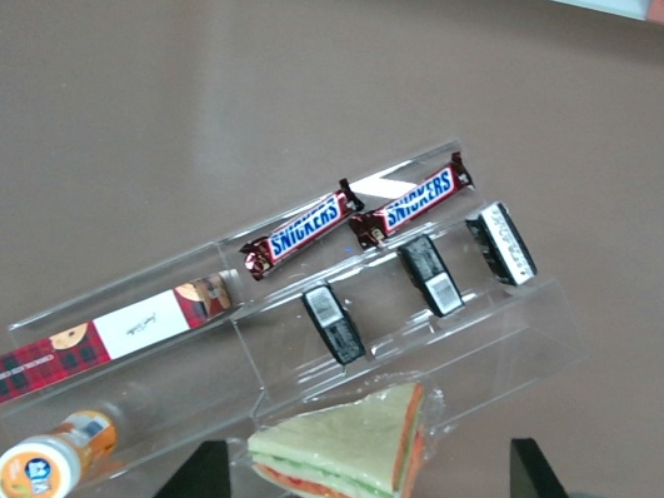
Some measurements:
In the gripper's forward direction, the gap from the tips to the sandwich @ (350, 458) measures seventeen centimetres.
To line the gripper up with the sandwich @ (350, 458), it needs to move three centimetres left.
Looking through the wrist camera, the vertical separation between the gripper's forward line and the sandwich @ (350, 458) is nine centimetres down.
